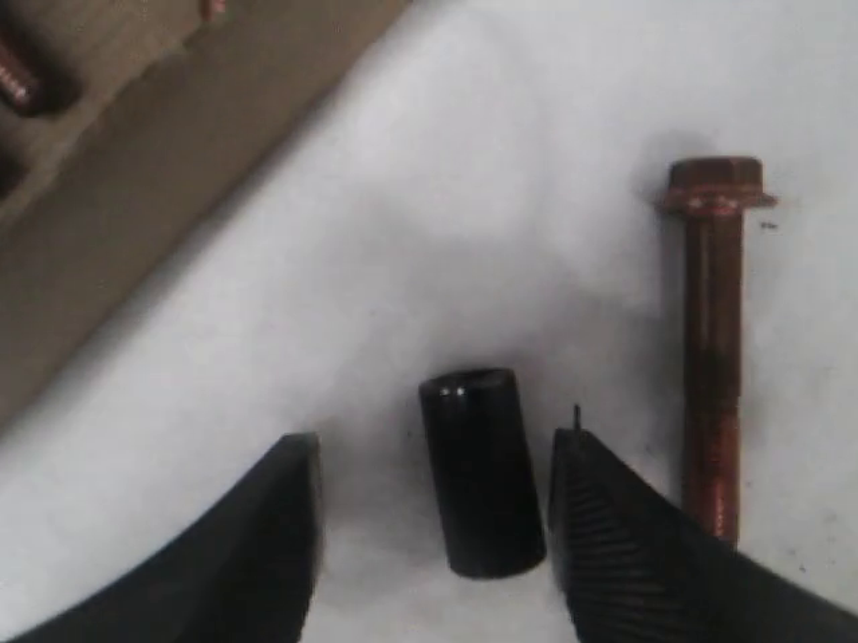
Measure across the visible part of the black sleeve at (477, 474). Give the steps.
Real size ≈ 1.8 cm
Edge pixels: (433, 483), (531, 465)
Apparent size = √((531 - 433)² + (483 - 465)²) = 100 px
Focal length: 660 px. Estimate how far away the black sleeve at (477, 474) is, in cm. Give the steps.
Distance from the camera = focal length · real size / apparent size = 660 · 1.8 / 100 = 11.9 cm
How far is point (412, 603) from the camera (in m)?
0.129
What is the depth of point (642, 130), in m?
0.131
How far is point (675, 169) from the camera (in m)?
0.128
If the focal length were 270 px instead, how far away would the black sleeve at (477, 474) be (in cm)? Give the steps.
Distance from the camera = focal length · real size / apparent size = 270 · 1.8 / 100 = 4.9 cm
